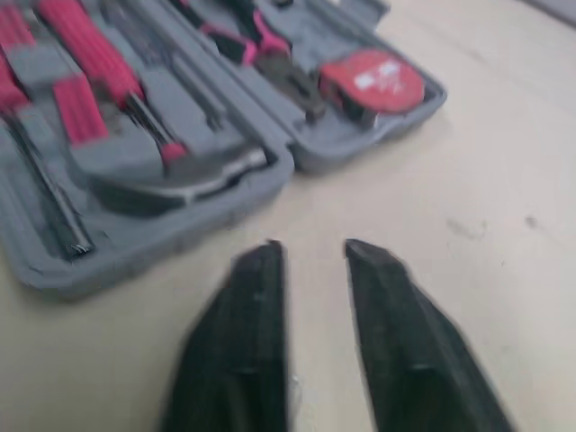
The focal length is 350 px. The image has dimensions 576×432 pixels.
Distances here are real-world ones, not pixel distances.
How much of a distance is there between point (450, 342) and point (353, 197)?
143mm

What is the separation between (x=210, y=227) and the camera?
0.509ft

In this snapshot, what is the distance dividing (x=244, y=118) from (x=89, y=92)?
77 mm

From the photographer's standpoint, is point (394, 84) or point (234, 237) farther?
point (394, 84)

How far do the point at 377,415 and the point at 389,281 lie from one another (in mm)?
26

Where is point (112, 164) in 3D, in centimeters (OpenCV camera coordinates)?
(-7.8, -2.1, 15.5)

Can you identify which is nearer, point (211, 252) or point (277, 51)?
point (211, 252)

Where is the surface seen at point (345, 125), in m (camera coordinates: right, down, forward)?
(0.034, -0.053, 0.221)

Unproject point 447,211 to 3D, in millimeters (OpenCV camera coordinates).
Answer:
(94, 0, 214)

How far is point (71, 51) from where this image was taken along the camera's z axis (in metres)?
0.191

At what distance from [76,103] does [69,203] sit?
0.180 feet

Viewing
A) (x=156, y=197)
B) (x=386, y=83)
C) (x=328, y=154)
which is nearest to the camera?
(x=156, y=197)

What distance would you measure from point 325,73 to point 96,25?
0.480ft

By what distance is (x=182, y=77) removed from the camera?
0.669 ft

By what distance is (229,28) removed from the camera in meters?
0.248

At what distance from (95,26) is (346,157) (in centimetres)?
17.7

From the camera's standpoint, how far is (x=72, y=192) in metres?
0.151

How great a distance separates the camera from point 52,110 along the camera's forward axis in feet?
0.566

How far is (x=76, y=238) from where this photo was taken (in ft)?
0.457

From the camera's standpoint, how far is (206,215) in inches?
5.82

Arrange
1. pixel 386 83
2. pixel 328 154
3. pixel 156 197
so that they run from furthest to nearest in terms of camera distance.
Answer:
pixel 386 83 > pixel 328 154 > pixel 156 197

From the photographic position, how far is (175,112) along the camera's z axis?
7.23 inches

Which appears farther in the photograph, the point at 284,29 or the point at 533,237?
the point at 284,29
